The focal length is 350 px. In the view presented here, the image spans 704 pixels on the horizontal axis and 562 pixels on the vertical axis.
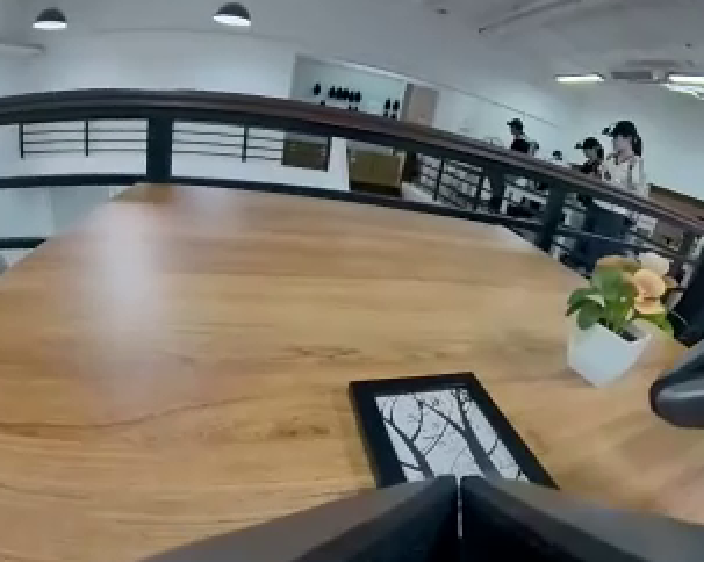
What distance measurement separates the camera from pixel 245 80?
5268mm

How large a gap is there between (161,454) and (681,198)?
19.162ft

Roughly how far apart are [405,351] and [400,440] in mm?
123

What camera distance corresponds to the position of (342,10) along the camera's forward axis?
15.537 ft

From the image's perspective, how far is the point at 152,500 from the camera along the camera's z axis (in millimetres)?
176

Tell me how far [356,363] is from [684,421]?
0.257 meters

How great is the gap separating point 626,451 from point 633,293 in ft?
0.503

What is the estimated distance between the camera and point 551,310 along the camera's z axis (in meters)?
0.482

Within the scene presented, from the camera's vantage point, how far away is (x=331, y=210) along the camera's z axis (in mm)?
808

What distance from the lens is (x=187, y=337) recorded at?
31.9 centimetres

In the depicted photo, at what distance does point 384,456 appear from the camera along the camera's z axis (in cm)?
20.9

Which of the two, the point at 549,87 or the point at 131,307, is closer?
the point at 131,307

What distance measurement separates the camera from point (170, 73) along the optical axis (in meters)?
4.923

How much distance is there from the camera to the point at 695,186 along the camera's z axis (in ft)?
10.753

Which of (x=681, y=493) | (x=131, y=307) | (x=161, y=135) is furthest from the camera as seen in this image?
(x=161, y=135)

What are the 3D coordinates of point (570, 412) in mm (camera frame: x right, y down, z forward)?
(198, 123, 268)

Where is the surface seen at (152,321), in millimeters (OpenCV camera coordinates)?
(-194, 36, 335)

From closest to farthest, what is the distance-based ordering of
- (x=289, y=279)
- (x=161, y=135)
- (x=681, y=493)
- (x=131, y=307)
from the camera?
1. (x=681, y=493)
2. (x=131, y=307)
3. (x=289, y=279)
4. (x=161, y=135)

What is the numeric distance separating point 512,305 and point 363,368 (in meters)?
0.283

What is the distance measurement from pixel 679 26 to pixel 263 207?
199.64 inches

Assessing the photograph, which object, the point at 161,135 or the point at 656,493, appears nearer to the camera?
the point at 656,493

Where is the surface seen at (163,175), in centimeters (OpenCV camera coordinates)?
(-50.7, -27.9, 92.3)

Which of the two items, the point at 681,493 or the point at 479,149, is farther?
the point at 479,149
